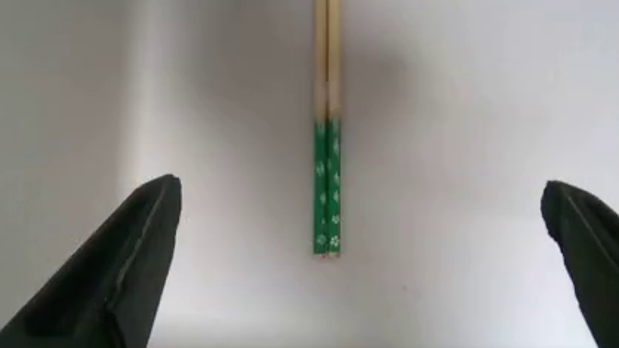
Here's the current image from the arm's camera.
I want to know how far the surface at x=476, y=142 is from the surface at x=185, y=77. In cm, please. 14.4cm
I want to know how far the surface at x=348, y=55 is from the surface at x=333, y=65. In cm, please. 0.9cm
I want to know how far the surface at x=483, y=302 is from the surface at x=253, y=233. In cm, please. 12.0cm
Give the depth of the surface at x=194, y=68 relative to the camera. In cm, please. 24.0cm
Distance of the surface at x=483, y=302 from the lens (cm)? 23.5cm
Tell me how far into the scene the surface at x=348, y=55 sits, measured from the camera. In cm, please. 23.9cm
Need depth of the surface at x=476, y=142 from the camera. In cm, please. 23.3cm
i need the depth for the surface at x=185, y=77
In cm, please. 24.1cm
